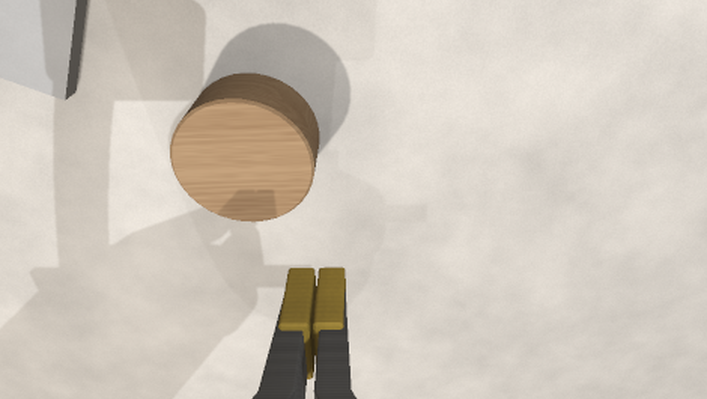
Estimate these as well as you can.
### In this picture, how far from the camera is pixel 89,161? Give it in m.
Approximately 0.228 m.

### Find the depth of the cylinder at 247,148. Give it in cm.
Its depth is about 18.9 cm.

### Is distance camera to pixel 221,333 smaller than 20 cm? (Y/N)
N

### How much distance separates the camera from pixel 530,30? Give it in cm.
Looks like 18.9 cm.

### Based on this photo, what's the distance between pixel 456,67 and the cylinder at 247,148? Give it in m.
About 0.091 m.

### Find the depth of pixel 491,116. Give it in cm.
Maybe 21.1 cm.

